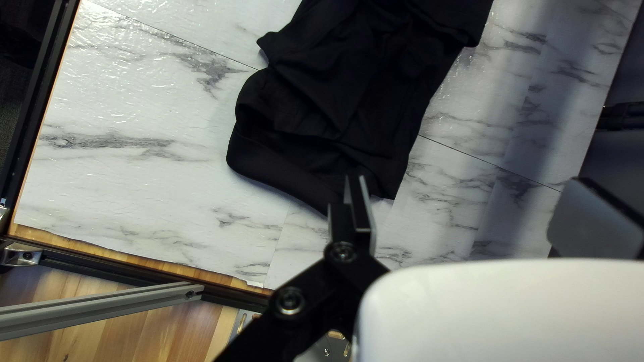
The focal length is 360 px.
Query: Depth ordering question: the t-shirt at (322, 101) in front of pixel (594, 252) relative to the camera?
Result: No.
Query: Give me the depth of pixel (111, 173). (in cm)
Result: Roughly 42.5 cm.
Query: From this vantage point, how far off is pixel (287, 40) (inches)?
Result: Roughly 17.6 in.
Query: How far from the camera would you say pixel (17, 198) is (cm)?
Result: Roughly 40.6 cm.
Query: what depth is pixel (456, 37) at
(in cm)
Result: Roughly 49.9 cm.
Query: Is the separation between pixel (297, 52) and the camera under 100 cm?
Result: Yes.
